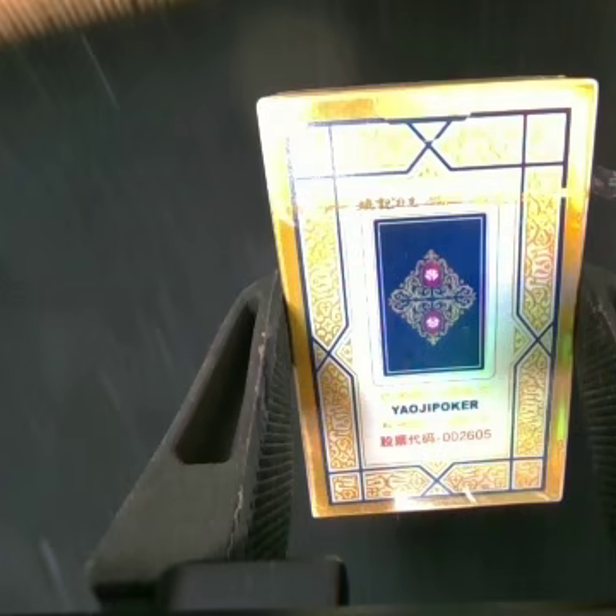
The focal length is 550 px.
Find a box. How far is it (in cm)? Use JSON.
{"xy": [430, 173], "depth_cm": 9.7}
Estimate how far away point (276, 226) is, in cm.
10.0
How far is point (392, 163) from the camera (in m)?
0.10
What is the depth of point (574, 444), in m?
0.20
